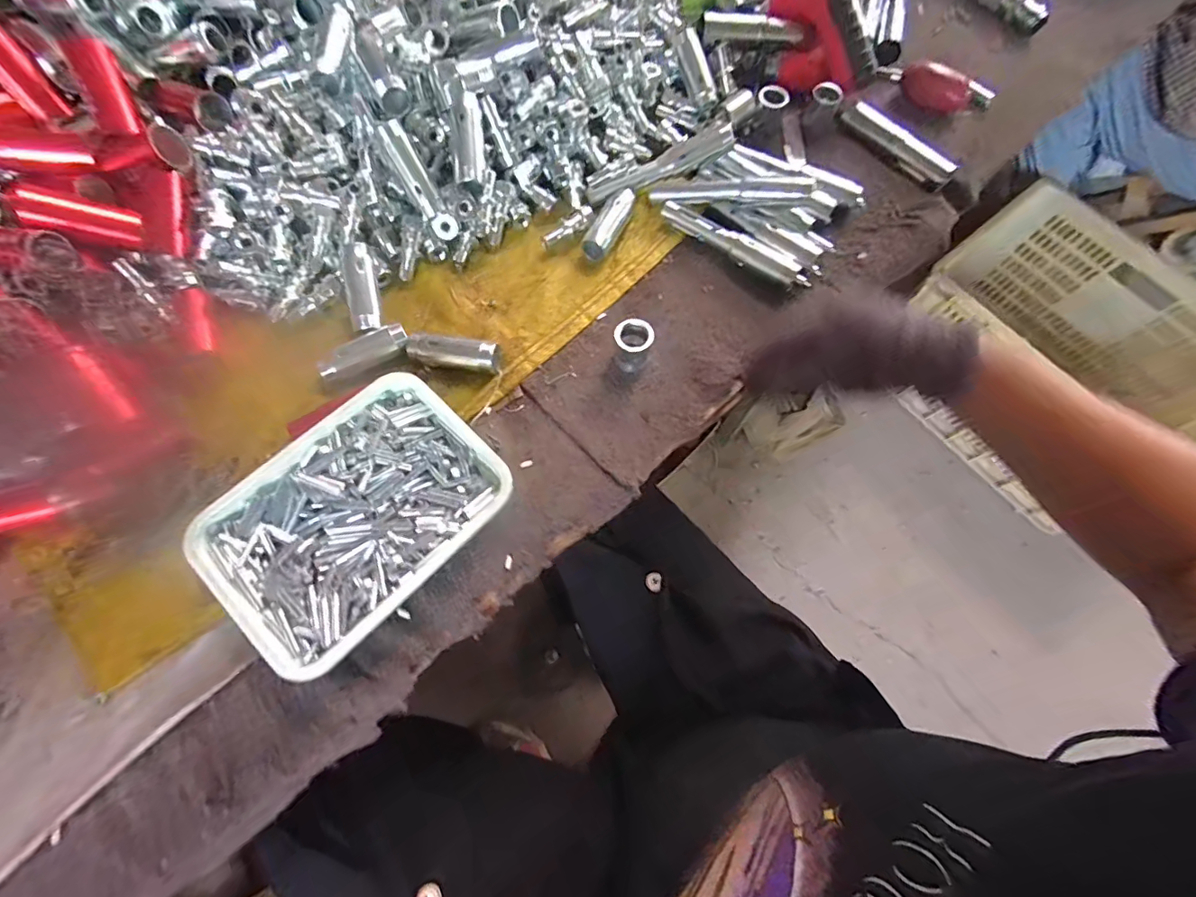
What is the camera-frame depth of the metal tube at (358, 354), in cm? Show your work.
Edge pixels: (320, 377), (406, 333)
Physical span parallel to the image plane ≈ 7.5 cm
Apparent span = √((406 − 320)² + (377 − 333)²) = 97 px
Focal length ≈ 500 px
Depth = focal length × physical span ÷ apparent span = 500 × 7.5 ÷ 97 = 38.7 cm
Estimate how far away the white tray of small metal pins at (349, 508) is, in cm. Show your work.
Edge pixels: (232, 620), (461, 419)
Physical span parallel to the image plane ≈ 20.5 cm
Apparent span = √((461 − 232)² + (620 − 419)²) = 305 px
Depth = focal length × physical span ÷ apparent span = 500 × 20.5 ÷ 305 = 33.6 cm
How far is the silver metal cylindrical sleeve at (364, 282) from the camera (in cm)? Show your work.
Edge pixels: (353, 241), (367, 332)
Physical span parallel to the image plane ≈ 7.4 cm
Apparent span = √((367 − 353)² + (332 − 241)²) = 92 px
Depth = focal length × physical span ÷ apparent span = 500 × 7.4 ÷ 92 = 40.2 cm
